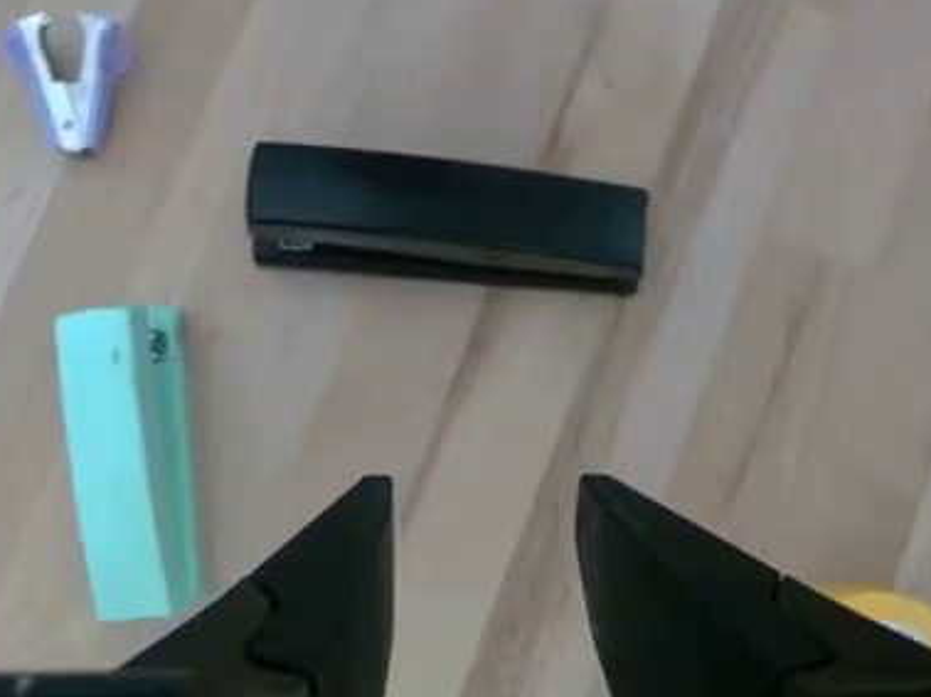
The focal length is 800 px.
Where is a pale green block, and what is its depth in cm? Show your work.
Location: (124, 390)
Endpoints: (117, 310), (141, 617)
Size in pixels = sqrt((141 - 117)^2 + (617 - 310)^2) = 308 px
True size: about 10.9 cm
Depth = focal length * true size / size in pixels = 800 * 10.9 / 308 = 28.3 cm
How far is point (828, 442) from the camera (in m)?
0.313
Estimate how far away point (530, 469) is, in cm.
31.7
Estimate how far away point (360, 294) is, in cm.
32.8
